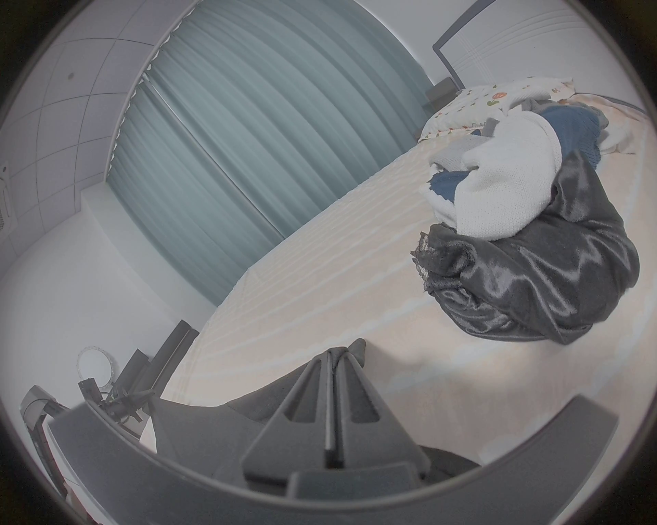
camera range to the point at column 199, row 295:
207.7 centimeters
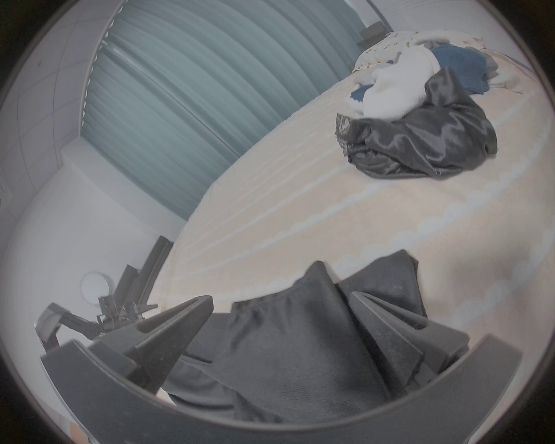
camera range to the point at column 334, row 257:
15.0 centimeters
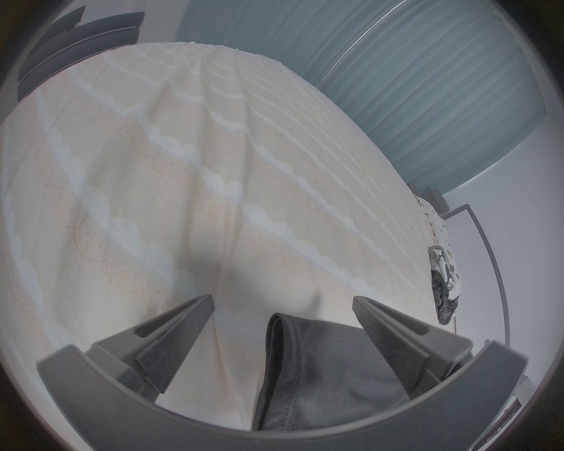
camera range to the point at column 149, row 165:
9.1 centimeters
